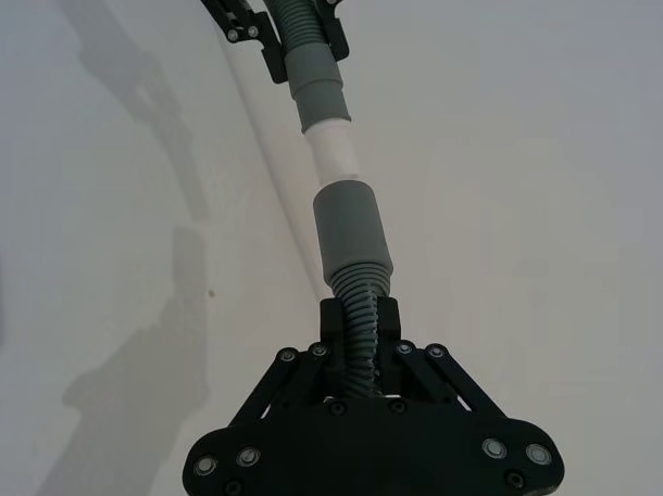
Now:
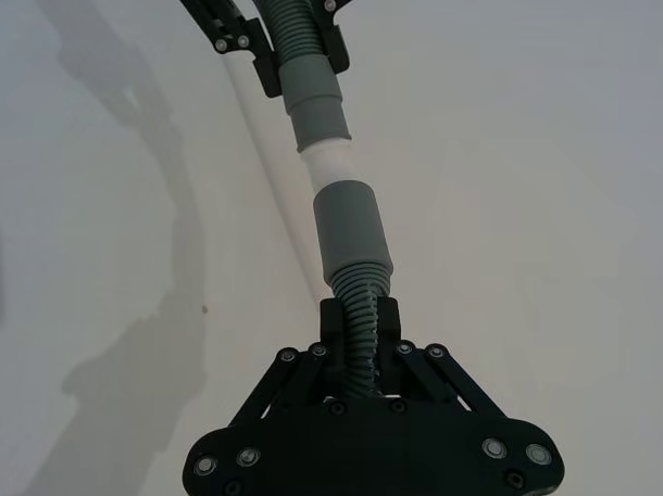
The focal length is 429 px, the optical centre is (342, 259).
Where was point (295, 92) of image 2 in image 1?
[299, 77]
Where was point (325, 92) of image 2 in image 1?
[327, 77]
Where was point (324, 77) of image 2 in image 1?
[326, 63]
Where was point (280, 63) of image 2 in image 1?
[286, 51]
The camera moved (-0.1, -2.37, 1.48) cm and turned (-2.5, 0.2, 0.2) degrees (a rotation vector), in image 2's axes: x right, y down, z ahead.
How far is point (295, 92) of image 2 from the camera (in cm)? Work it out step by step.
Match in image 1: (299, 77)
Lens distortion: small
With the camera's turn undone = (299, 77) rotated by (2.5, -0.2, -0.2) degrees = (296, 55)
Disparity in y = 55 − 92 = -37 px
Pixels from centre = 55 − 259 = -204 px
Depth = (focal length × move down − pixels from centre × move ahead) ÷ disparity = (429 × (-2.37) − (-204) × 1.48) ÷ (-37) = (-1016.73 − (-301.92)) ÷ (-37) = -714.81 ÷ (-37) = 19.3 cm
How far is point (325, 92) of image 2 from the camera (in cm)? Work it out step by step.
Match in image 1: (327, 77)
Lens distortion: small
With the camera's turn undone = (327, 77) rotated by (2.5, -0.2, -0.2) degrees = (325, 55)
Disparity in y = 55 − 92 = -37 px
Pixels from centre = 55 − 259 = -204 px
Depth = (focal length × move down − pixels from centre × move ahead) ÷ disparity = (429 × (-2.37) − (-204) × 1.48) ÷ (-37) = (-1016.73 − (-301.92)) ÷ (-37) = -714.81 ÷ (-37) = 19.3 cm
